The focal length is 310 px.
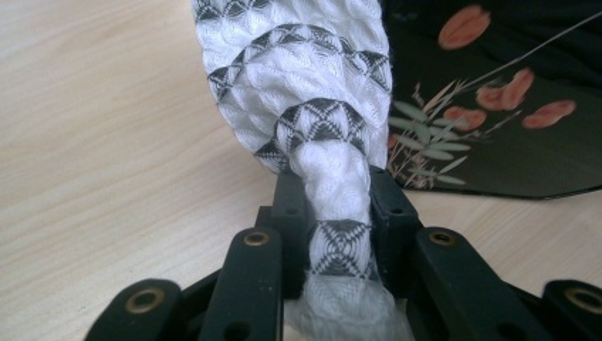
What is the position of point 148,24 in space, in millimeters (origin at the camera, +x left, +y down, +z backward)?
(123, -117, -246)

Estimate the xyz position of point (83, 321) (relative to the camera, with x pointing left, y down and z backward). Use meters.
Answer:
(0.117, 0.081, -0.164)

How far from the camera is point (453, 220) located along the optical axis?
0.660ft

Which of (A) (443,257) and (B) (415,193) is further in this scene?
(B) (415,193)

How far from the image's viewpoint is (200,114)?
0.218m

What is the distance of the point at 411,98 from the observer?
0.132m

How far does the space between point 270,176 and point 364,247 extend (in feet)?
0.439

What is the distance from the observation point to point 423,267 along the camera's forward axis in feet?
0.217

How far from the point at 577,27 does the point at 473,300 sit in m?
0.101

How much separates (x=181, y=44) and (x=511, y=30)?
0.727 ft

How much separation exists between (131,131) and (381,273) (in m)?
0.195

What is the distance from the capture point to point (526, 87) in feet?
0.401

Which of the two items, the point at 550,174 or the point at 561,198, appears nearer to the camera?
the point at 550,174

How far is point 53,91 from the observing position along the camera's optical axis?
0.707ft

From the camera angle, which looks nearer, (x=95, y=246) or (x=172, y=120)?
(x=95, y=246)

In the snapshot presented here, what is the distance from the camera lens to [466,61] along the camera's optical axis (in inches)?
4.51

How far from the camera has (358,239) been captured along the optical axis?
0.075 m

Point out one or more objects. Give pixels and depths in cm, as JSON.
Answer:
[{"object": "cloth", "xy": [320, 107], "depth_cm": 8.4}, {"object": "tray", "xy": [497, 107], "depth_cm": 13.3}]
